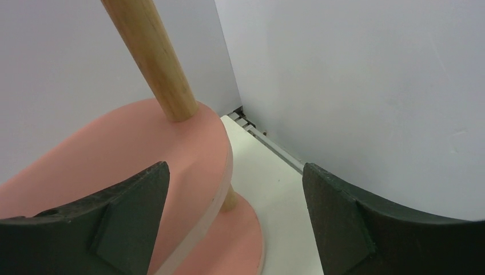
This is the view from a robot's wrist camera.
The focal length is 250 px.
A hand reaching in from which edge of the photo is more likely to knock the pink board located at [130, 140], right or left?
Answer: Left.
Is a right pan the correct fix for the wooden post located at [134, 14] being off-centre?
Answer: No.
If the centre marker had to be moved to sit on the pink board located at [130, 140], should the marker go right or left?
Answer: Left.
